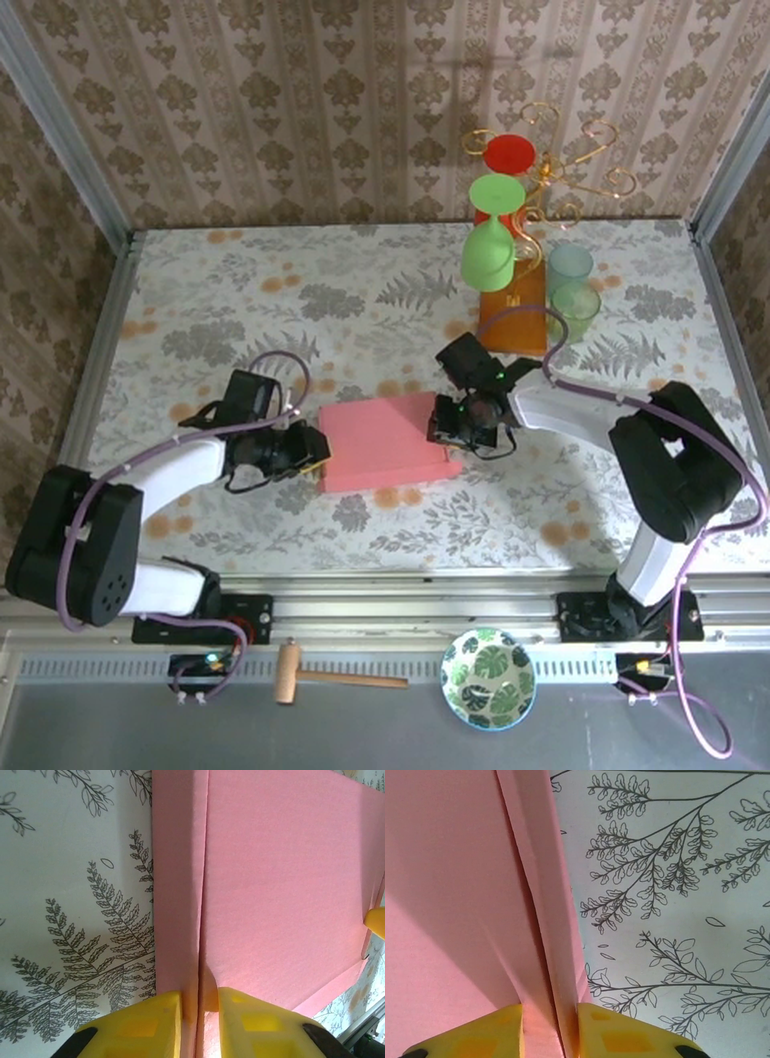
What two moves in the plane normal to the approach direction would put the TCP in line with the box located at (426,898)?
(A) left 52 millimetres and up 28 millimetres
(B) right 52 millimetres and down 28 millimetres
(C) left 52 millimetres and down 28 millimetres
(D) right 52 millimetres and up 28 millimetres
A
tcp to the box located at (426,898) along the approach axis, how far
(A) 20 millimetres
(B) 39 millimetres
B
